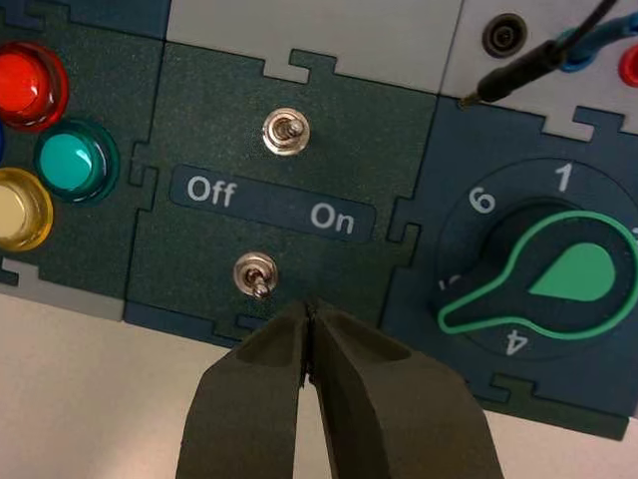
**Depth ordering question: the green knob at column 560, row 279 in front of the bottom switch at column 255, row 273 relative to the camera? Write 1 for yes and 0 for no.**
1

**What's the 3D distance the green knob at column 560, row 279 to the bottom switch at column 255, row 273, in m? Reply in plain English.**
A string stretched from the green knob at column 560, row 279 to the bottom switch at column 255, row 273 would measure 0.102 m.

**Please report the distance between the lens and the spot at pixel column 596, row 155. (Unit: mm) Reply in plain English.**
The distance from the camera to the spot at pixel column 596, row 155 is 154 mm.

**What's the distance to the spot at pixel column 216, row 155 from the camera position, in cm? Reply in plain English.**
The spot at pixel column 216, row 155 appears at a camera distance of 15.5 cm.

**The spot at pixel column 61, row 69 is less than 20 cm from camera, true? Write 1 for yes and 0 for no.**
1

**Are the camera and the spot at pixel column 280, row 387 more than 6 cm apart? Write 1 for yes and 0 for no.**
1

